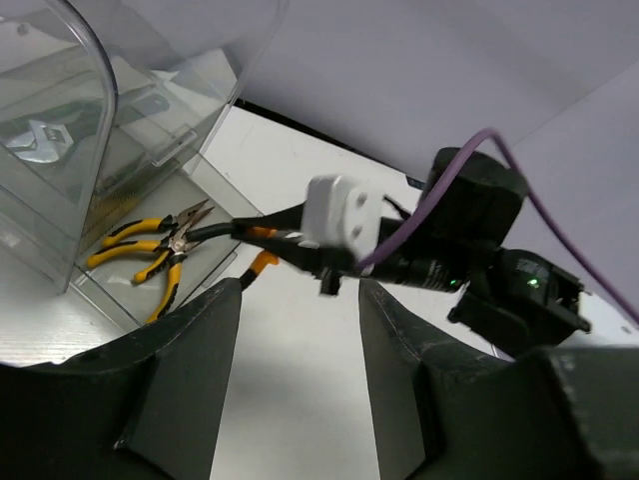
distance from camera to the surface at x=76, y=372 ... 0.05 metres
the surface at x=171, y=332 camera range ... 0.09 metres
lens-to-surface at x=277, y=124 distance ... 0.77 metres
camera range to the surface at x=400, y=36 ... 0.68 metres
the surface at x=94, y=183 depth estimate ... 0.28 metres
